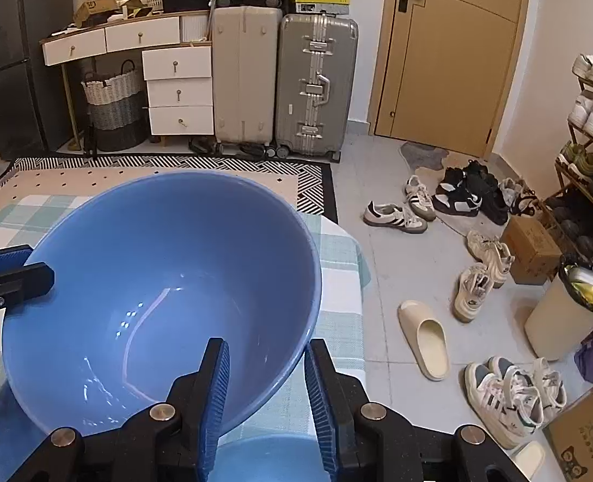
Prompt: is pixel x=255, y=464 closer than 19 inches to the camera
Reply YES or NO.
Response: YES

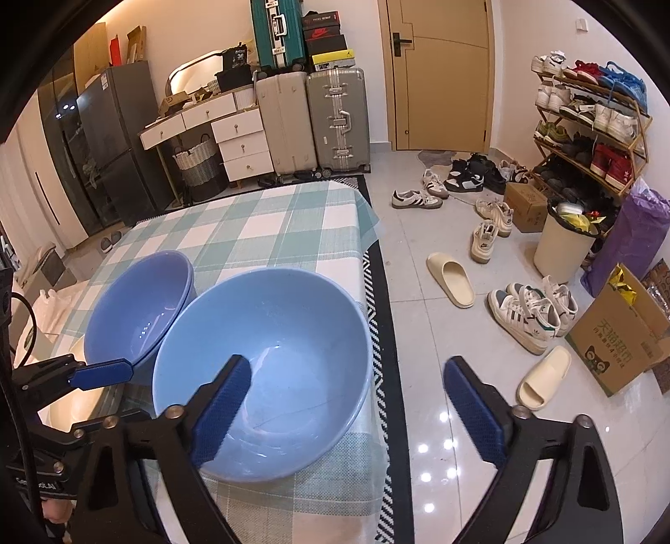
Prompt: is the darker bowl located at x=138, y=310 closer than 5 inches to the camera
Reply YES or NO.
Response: NO

